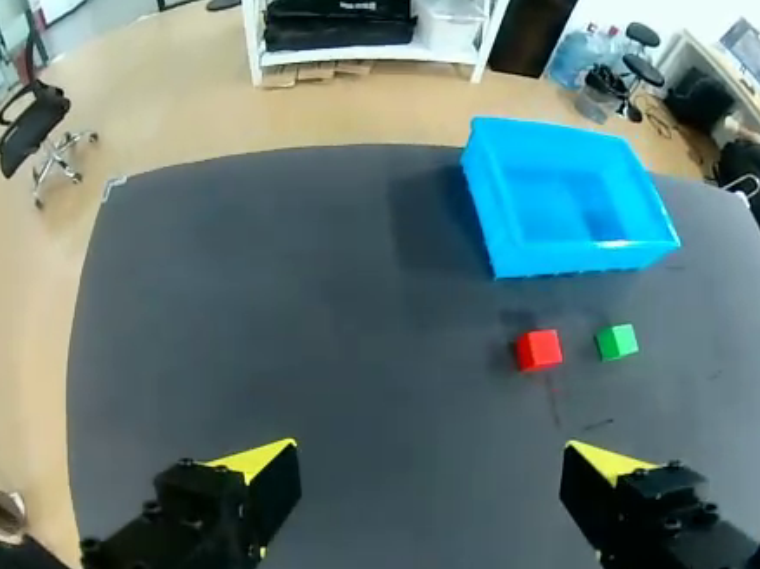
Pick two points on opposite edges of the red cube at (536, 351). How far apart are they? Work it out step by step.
Actual span ≈ 4.5 cm
Opposite edges: (512, 351), (561, 351)
Span in the image = 561 − 512 = 49 px
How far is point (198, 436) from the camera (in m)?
0.247
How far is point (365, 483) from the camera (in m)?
0.265
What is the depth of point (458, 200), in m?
0.387
